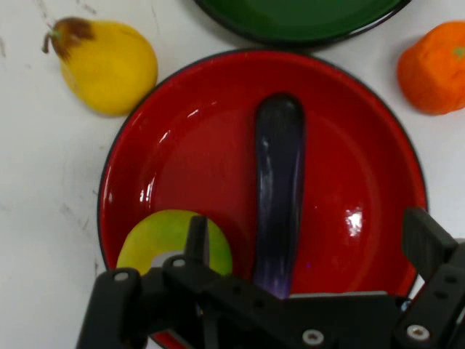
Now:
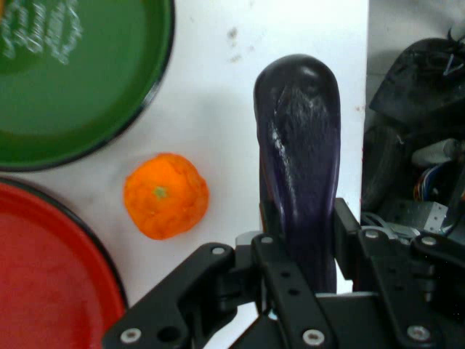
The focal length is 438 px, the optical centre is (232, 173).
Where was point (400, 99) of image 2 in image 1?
out of view
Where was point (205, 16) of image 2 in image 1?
out of view
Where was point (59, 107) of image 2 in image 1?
out of view
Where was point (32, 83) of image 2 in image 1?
out of view
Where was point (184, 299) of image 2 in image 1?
on the gripper
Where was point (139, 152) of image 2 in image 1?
[407, 36]
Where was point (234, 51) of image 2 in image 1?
out of view
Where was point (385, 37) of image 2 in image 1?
out of view
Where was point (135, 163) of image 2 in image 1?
[403, 48]
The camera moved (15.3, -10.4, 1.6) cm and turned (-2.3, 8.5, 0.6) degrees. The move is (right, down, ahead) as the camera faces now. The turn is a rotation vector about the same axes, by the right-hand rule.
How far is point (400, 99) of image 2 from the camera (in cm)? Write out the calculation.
Same point in image 1: out of view, so can't triangulate
Depth by eye ≈ 74.9 cm
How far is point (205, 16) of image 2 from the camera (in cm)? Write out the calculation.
Same point in image 1: out of view, so can't triangulate
Depth by eye ≈ 34.4 cm
